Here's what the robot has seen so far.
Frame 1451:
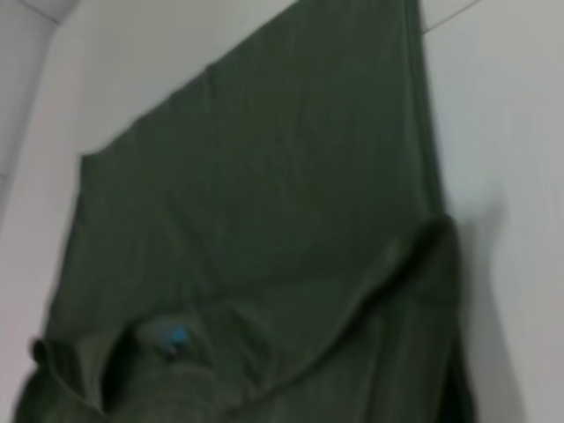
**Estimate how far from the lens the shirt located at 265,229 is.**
41.9 centimeters.

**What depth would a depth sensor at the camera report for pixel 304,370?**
34.5 centimeters.

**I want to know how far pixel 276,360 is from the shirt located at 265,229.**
10.4 centimeters.

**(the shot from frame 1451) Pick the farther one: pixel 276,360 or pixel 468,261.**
Pixel 276,360.

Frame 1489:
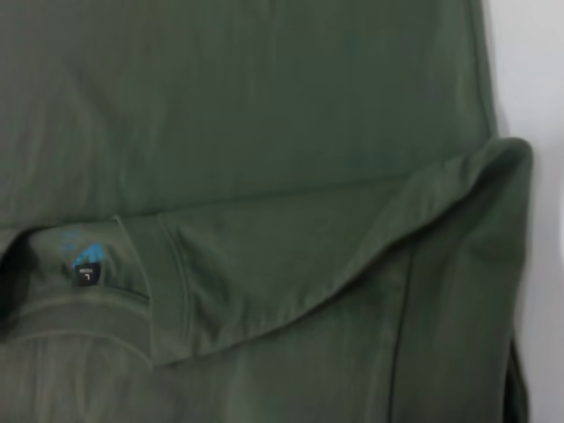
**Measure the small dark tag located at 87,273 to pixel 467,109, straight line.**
25.3 centimeters.

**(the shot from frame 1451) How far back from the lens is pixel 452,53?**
34.9 centimeters.

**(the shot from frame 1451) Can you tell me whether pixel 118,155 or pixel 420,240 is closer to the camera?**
Pixel 420,240.

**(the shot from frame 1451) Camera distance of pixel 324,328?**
34.4 centimeters.

